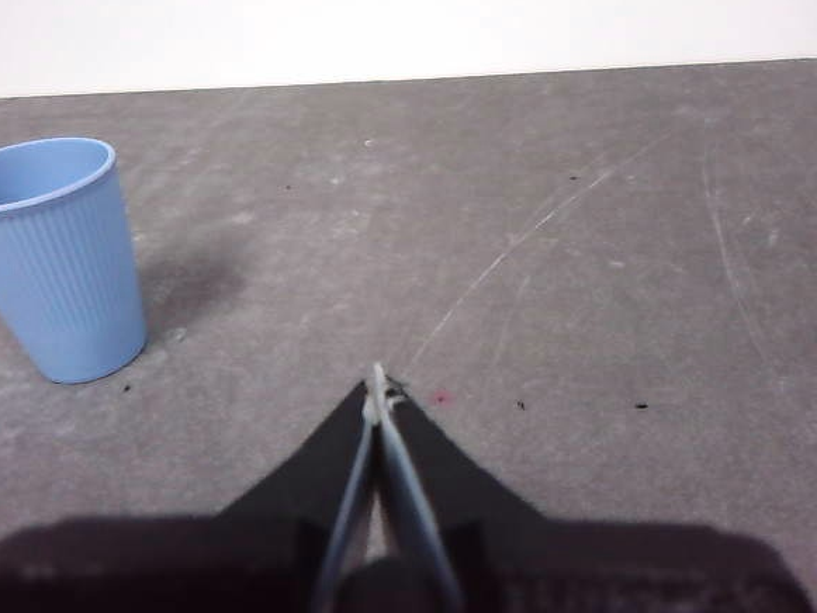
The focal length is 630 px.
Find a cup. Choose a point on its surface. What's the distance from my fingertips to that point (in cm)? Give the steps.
Where the fingertips would meet: pixel (377, 395), depth ~ 13.4 cm
Cup: pixel (31, 211), depth ~ 24.2 cm
Ahead = object depth - fingertip depth = 24.2 - 13.4 = 10.8 cm
Right of the fingertips ~ -13.1 cm
Down from the fingertips ~ -4.9 cm
Straight-line distance = sqrt(ahead**2 + right**2 + down**2) = sqrt(10.8**2 + (-13.1)**2 + (-4.9)**2) = 17.7 cm
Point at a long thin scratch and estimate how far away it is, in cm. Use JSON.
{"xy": [518, 241], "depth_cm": 41.4}
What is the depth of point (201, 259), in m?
0.430
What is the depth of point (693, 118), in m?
0.561
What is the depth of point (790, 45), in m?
0.662
